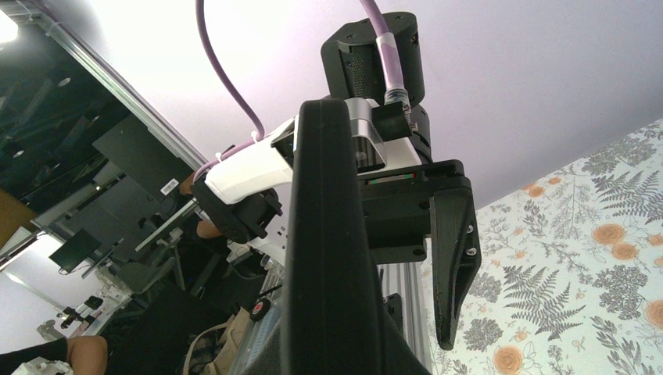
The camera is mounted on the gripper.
Assess if the spot at (637, 252) is at a larger distance from the camera than the spot at (41, 180). Write 1 for yes and 0 for no.
0
Assess if the spot at (33, 240) is at a larger distance from the camera than the spot at (345, 151). Write 1 for yes and 0 for no.
1
Assess if the spot at (127, 291) is at a larger distance from the camera than the spot at (550, 82). Write 1 for yes and 0 for no.
1
How far does the spot at (127, 291) sit from the spot at (550, 82)? (Unit: m) Just the number.
3.25
Find the distance between the spot at (49, 112) and the camera. (Unit: m) Just the number.
3.72
What's the 3D distance the spot at (33, 240) to the spot at (345, 151)? (Unit: m) Just the number.
4.00
